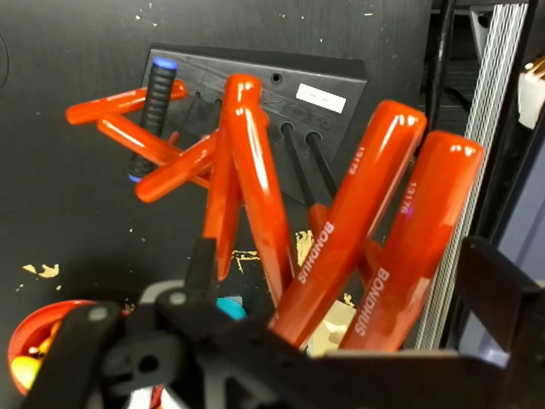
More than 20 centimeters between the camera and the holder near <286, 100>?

Yes

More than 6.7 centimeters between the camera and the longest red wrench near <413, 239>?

Yes

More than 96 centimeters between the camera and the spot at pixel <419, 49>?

No

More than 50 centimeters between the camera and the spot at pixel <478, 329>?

No

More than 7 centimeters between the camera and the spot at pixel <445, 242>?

Yes

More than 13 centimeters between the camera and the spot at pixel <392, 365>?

No

